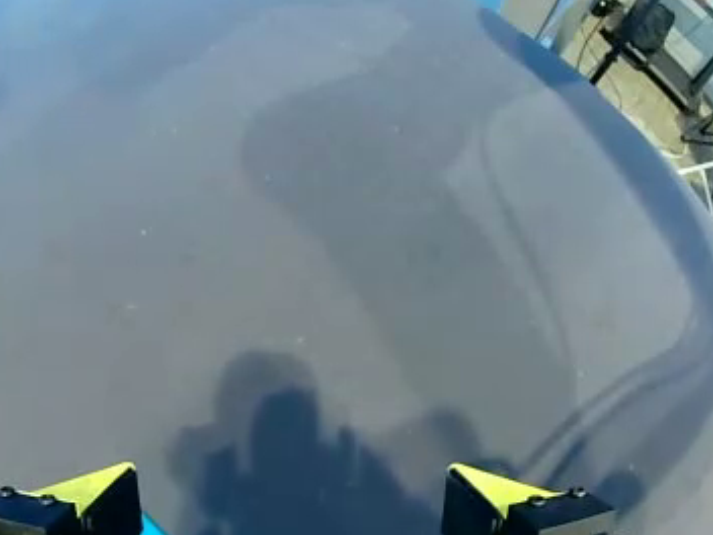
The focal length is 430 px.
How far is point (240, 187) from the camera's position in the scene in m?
0.329

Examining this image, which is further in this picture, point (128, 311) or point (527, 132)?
point (527, 132)

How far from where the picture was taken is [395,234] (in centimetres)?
33.3

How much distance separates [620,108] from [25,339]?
7.207 ft

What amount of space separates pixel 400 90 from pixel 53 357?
0.383 metres

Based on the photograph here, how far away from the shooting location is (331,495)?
0.852 feet

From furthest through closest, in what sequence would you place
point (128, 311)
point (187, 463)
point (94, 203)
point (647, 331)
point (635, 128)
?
point (635, 128) > point (647, 331) > point (94, 203) > point (128, 311) > point (187, 463)

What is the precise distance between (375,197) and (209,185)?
0.438 ft

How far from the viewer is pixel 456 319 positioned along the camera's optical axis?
0.316m

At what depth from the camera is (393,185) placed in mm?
348

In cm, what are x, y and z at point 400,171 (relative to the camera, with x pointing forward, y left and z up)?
(35.4, -3.8, 8.1)

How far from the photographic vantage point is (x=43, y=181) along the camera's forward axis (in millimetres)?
309

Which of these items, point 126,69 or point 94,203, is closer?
point 94,203

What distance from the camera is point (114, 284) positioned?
0.942ft

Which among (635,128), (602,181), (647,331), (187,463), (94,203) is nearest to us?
(187,463)

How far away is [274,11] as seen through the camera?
414 mm

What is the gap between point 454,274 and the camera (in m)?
0.329

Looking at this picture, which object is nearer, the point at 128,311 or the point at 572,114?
the point at 128,311

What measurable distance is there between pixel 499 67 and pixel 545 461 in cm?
39.3

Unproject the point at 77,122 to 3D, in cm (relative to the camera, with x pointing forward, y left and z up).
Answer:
(33.4, 26.1, 14.9)

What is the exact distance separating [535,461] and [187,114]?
41.3 centimetres

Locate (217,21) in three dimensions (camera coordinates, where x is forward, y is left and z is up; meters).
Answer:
(0.400, 0.141, 0.277)

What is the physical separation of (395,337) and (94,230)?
25.3cm
